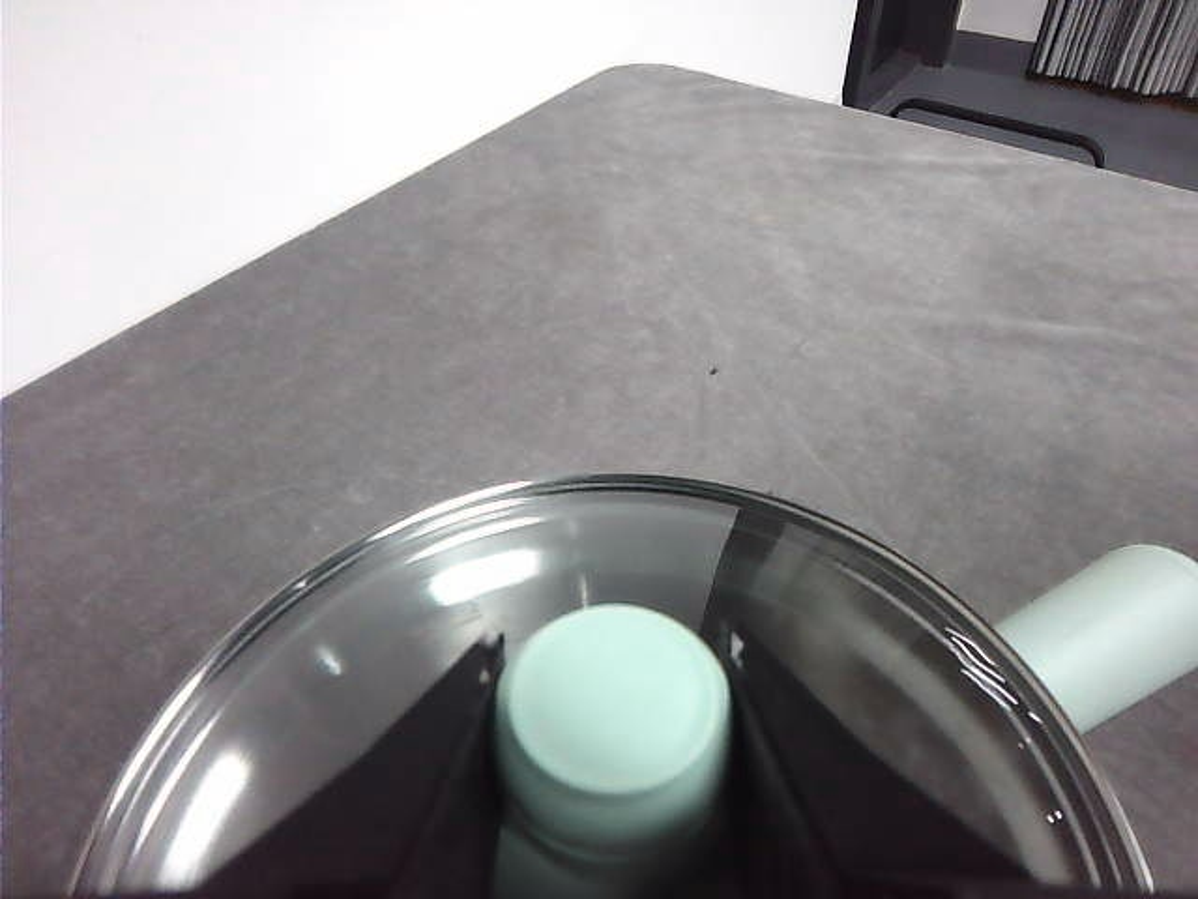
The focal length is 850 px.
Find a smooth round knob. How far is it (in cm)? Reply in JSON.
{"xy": [613, 703], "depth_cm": 10.4}
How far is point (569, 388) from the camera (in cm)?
43.8
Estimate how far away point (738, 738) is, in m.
0.10
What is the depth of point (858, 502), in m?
0.38
